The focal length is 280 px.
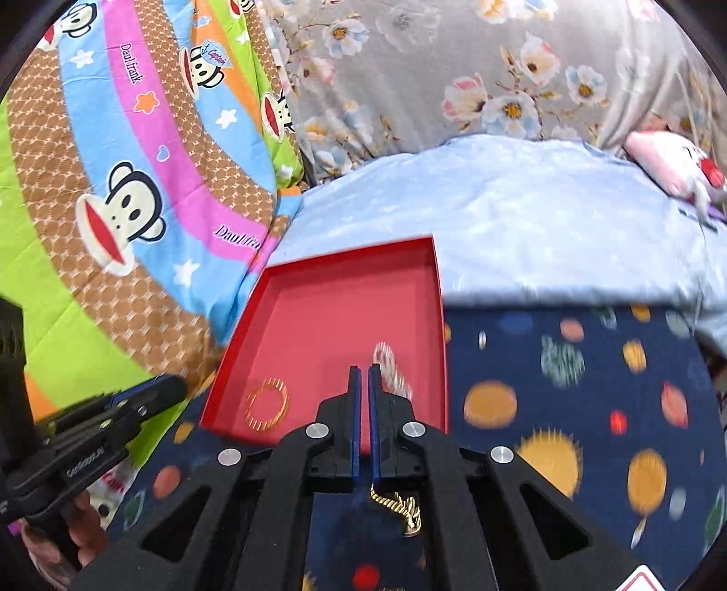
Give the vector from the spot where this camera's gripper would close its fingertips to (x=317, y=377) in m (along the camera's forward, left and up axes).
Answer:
(0.167, 0.053, -0.041)

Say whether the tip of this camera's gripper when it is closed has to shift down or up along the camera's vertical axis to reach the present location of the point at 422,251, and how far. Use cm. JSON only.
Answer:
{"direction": "up", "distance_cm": 10.5}

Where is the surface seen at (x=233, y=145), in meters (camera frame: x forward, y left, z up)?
(0.597, 0.348, 0.426)

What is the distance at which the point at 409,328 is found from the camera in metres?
0.303

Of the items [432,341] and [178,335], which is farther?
[178,335]

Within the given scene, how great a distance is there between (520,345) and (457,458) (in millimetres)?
246

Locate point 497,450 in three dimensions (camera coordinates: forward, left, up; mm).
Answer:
(66, -38, -41)

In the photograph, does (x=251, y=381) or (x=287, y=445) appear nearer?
(x=287, y=445)

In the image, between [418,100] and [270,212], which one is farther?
[418,100]

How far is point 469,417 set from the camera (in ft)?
0.736

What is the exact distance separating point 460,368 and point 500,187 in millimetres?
495

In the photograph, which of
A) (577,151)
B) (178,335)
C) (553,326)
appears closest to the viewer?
(553,326)

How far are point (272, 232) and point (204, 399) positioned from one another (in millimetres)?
385

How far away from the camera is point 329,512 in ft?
0.610

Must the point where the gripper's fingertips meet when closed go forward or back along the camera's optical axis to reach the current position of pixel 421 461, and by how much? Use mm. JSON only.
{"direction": "back", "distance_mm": 61}

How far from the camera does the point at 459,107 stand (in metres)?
0.763

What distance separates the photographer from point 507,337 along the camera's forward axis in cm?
28.2

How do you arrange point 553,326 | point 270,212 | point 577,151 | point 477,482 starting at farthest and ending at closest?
point 577,151
point 270,212
point 553,326
point 477,482

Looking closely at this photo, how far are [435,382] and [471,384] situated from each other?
0.037 metres

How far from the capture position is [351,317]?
1.116 feet

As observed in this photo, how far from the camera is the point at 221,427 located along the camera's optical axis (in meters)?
0.261

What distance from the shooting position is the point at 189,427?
0.949 feet

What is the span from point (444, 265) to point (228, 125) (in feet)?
2.249

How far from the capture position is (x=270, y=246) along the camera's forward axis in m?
0.547

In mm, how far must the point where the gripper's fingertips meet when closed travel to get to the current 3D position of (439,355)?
159

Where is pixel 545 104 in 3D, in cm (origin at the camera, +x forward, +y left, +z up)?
(62.4, -62.0, 69.2)

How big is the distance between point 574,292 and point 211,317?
50.5cm
